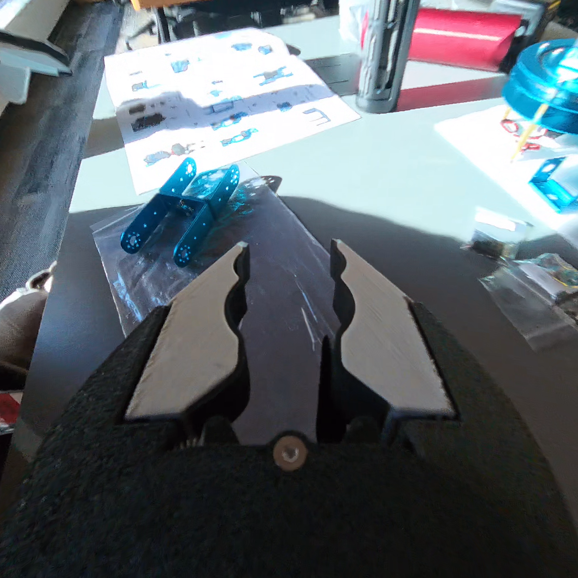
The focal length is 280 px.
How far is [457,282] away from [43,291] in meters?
0.546

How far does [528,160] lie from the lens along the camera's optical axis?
0.281 m

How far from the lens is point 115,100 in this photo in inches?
15.98

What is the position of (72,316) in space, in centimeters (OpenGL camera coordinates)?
(-17.9, -2.1, -24.0)

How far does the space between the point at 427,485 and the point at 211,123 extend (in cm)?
42.3

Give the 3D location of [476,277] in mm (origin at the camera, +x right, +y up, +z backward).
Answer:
(152, 11, -225)

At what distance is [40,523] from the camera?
0.050 meters

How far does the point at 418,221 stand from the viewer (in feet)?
0.847

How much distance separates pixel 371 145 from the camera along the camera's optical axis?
0.320 meters

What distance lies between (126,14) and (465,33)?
4.103 m

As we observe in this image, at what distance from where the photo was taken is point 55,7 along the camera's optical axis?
2741 millimetres

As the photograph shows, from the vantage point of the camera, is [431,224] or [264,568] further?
[431,224]

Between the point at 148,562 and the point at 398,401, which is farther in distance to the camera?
the point at 398,401

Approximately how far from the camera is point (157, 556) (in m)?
0.043

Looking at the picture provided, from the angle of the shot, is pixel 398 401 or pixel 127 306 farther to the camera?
pixel 127 306

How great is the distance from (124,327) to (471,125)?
0.420 metres

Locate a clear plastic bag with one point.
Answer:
[285,281]

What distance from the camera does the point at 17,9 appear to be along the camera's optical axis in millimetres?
2221
